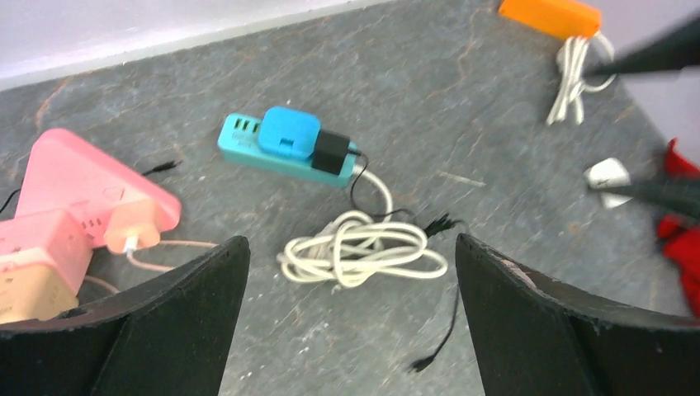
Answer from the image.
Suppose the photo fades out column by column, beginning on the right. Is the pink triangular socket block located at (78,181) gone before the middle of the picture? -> no
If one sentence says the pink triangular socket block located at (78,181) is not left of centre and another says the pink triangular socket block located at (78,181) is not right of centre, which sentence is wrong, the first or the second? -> the first
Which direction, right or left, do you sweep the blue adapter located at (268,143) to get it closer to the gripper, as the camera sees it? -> right
